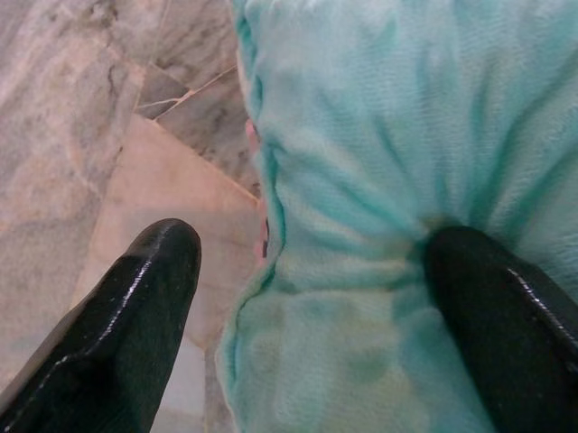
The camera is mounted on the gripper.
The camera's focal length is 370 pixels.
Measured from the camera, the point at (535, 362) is 6.4 cm away.
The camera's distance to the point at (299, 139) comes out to 9.2 cm.
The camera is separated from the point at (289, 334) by 8.9 cm.
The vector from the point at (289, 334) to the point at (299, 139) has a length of 4.8 cm.
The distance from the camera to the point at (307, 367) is 8.3 cm.
